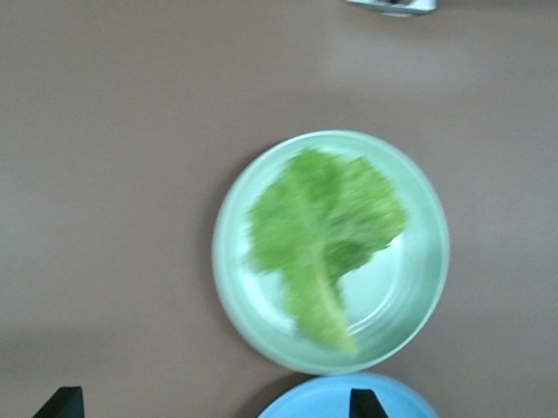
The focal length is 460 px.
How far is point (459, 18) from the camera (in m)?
0.42
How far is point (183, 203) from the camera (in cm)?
37.5
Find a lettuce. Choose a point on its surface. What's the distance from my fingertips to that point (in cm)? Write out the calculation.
Where the fingertips would meet: at (216, 414), depth ≈ 16.4 cm
Lettuce: at (324, 232), depth ≈ 36.9 cm
Forward = object depth - fingertip depth = 36.9 - 16.4 = 20.5 cm
Right of the fingertips ≈ 7.5 cm
Down from the fingertips ≈ -7.1 cm
Total distance = sqrt(forward^2 + right^2 + down^2) = sqrt(20.5^2 + 7.5^2 + (-7.1)^2) = 23.0 cm
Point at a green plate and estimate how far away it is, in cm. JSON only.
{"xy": [411, 279], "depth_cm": 39.9}
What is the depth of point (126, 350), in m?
0.37
